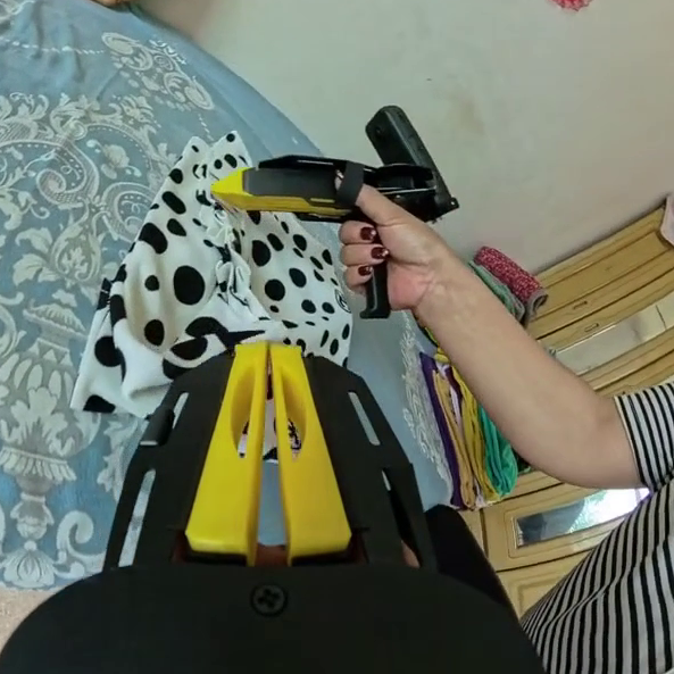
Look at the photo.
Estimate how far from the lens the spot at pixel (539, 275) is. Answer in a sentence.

The spot at pixel (539, 275) lies at roughly 232.3 cm from the camera.

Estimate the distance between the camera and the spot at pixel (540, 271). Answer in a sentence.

The range from the camera to the spot at pixel (540, 271) is 234.6 cm.

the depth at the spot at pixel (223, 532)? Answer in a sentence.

The depth of the spot at pixel (223, 532) is 5.7 cm.

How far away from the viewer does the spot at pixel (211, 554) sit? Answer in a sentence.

From the lens, the spot at pixel (211, 554) is about 5.4 cm away.

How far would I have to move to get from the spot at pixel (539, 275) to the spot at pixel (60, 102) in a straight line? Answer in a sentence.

The spot at pixel (539, 275) and the spot at pixel (60, 102) are 287.6 cm apart.

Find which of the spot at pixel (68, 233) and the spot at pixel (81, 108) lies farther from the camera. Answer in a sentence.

Comparing how far the spot at pixel (68, 233) and the spot at pixel (81, 108) are from the camera, the farther is the spot at pixel (81, 108).

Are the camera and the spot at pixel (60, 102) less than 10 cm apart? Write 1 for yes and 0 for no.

0

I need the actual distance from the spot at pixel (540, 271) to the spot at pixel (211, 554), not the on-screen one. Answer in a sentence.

Measured in 3D, the distance from the spot at pixel (540, 271) to the spot at pixel (211, 554) is 291.4 cm.

